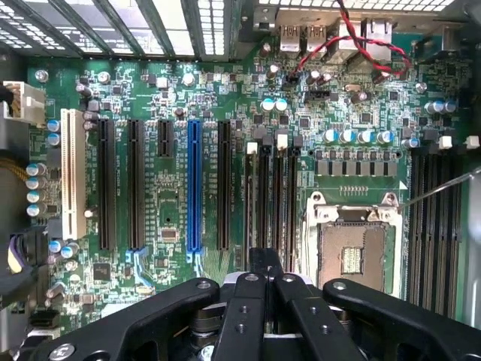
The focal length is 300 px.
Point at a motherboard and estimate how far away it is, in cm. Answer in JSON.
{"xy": [183, 165], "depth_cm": 21.1}
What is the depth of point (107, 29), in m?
0.165
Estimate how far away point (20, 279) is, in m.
0.150
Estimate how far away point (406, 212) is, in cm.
22.2
